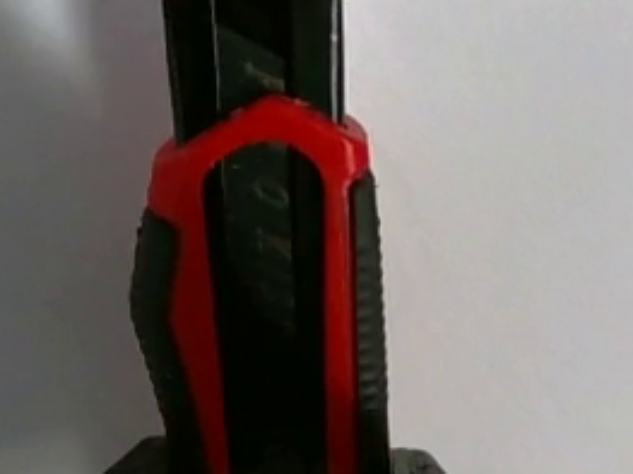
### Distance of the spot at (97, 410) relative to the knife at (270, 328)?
About 2.0 inches

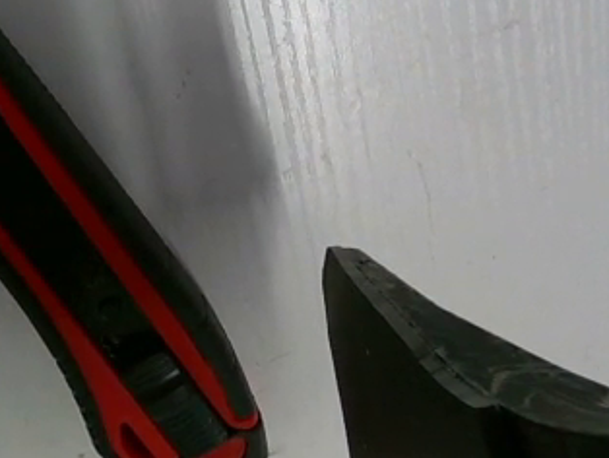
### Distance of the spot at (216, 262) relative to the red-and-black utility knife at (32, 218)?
About 2.2 inches

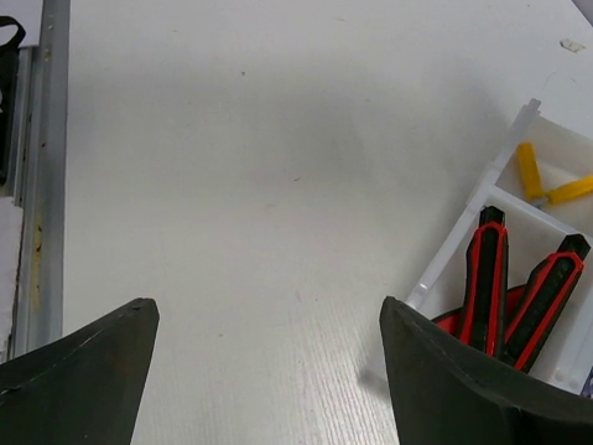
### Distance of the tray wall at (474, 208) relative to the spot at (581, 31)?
About 17.6 inches

